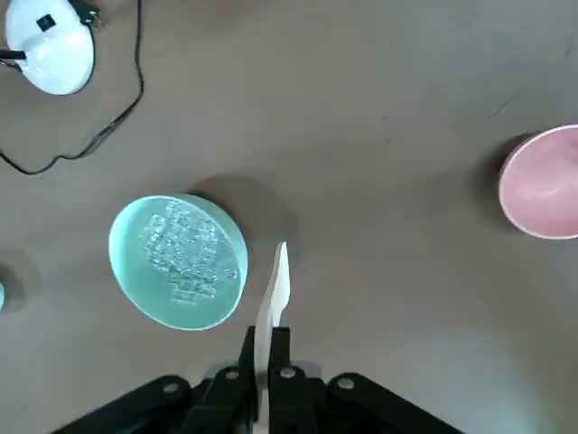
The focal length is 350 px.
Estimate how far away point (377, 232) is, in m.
0.478
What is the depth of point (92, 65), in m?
0.496
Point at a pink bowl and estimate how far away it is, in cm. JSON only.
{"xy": [538, 178], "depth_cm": 39.7}
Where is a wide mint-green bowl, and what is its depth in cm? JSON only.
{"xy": [145, 285], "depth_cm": 51.6}
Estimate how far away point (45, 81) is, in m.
0.504
